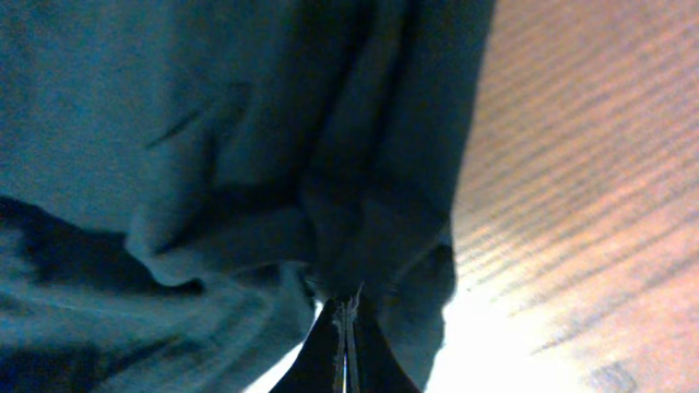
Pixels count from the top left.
how much to move the arm left or right and up or down so it lines up with the dark fabric at (x=234, y=132)
Use metres. Round it.
The offset is 0.04 metres to the left and 0.04 metres up.
The dark fabric at (x=234, y=132): how far in front of the fingers, along the direction the hand points, in metres? Round it.
0.05 metres or so.
